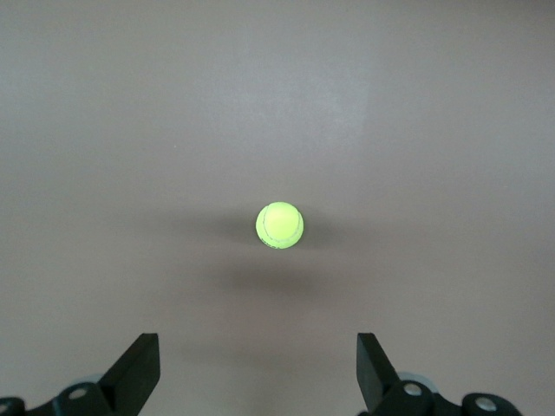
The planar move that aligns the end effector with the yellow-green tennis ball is 0.4 inches to the right and 0.7 inches up.
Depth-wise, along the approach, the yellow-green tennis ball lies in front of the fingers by 11.7 inches.
